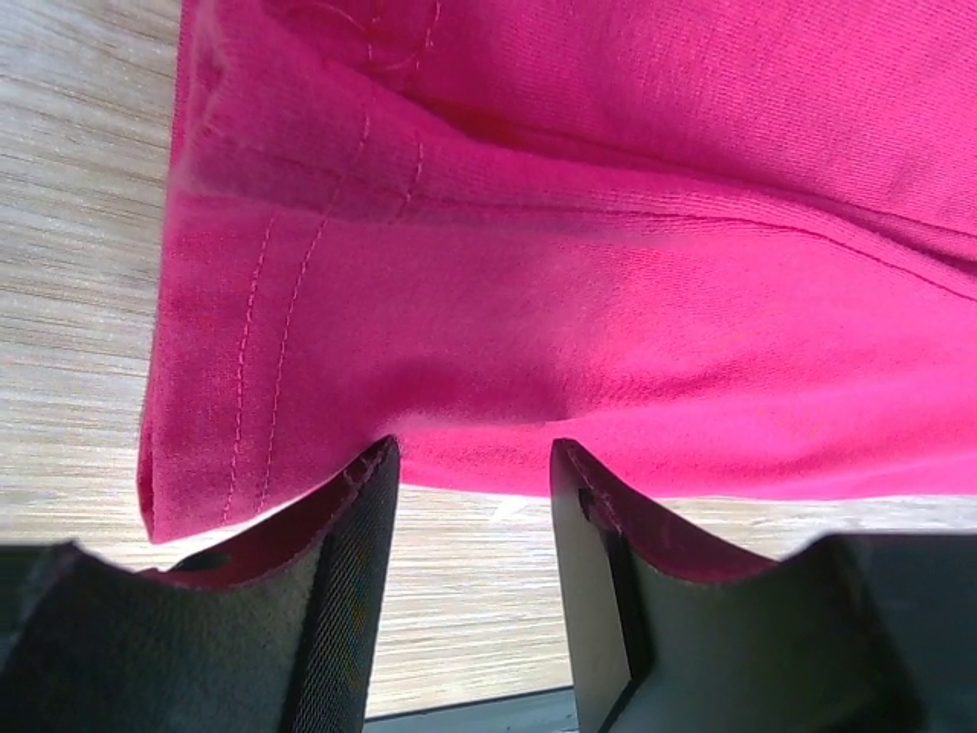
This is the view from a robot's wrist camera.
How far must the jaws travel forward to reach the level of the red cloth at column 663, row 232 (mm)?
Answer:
13 mm
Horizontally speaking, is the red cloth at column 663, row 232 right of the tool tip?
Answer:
Yes
